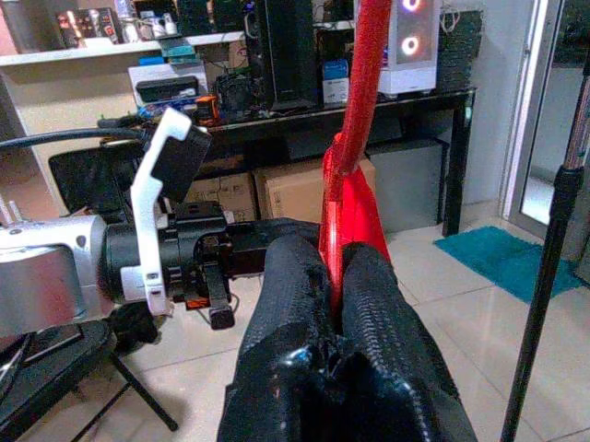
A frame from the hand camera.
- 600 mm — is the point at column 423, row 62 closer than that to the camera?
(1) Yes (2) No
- 2
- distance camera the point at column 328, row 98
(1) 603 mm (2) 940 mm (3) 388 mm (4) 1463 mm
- 4
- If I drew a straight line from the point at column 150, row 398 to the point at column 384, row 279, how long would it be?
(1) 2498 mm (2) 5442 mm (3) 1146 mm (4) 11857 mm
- 3
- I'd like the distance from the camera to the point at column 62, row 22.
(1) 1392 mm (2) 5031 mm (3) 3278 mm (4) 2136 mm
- 1
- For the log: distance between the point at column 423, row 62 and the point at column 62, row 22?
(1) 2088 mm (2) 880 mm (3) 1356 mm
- 3
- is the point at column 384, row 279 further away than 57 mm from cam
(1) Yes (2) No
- 1
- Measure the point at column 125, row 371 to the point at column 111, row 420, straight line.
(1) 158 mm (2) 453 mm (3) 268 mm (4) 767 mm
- 1
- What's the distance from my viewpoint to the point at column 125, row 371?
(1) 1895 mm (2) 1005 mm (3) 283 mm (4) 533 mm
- 2
